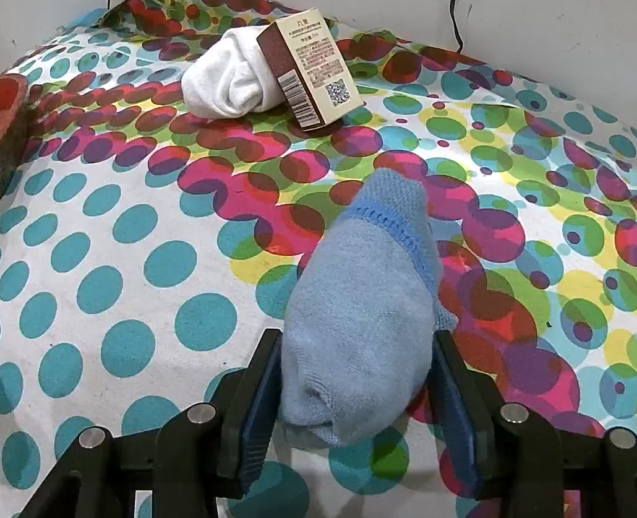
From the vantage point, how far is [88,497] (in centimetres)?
5.1

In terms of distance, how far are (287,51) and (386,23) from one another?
0.144 meters

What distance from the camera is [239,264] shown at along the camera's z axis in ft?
0.497

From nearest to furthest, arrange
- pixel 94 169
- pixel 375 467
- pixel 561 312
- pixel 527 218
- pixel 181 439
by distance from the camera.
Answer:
pixel 181 439 → pixel 375 467 → pixel 561 312 → pixel 527 218 → pixel 94 169

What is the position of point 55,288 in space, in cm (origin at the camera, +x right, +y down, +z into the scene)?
(-12.3, 1.5, 14.7)

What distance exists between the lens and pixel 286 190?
0.176 m

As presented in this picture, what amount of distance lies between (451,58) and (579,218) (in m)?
0.162

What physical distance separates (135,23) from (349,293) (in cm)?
42.4

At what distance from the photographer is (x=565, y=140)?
18.4 centimetres

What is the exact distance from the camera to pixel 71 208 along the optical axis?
178mm

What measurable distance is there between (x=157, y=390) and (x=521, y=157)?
0.210 m

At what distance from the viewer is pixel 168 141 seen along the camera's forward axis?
20.6 centimetres

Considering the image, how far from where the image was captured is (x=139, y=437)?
0.242ft

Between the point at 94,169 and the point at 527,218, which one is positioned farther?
the point at 94,169

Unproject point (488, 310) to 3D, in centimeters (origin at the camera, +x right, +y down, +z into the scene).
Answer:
(6.4, 2.0, 13.3)

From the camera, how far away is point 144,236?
163mm

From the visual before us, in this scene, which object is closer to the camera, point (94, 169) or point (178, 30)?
point (94, 169)

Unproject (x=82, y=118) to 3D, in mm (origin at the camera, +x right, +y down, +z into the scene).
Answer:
(-180, -101, 232)

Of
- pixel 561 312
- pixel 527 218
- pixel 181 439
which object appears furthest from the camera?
pixel 527 218

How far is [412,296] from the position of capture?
0.086 meters

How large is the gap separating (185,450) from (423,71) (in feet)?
0.814

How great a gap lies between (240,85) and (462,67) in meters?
0.163

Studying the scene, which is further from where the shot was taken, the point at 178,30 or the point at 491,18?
the point at 178,30
